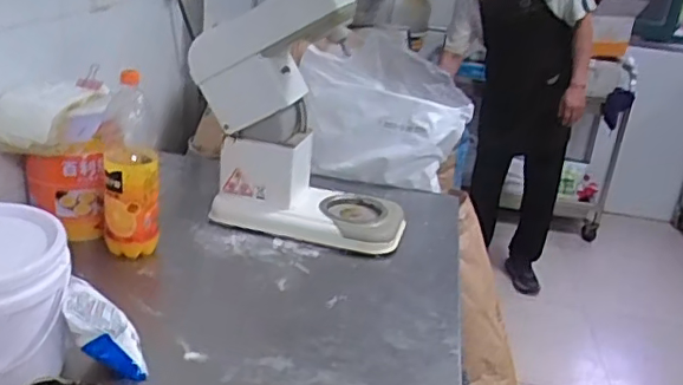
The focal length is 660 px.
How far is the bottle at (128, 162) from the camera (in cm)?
119.8
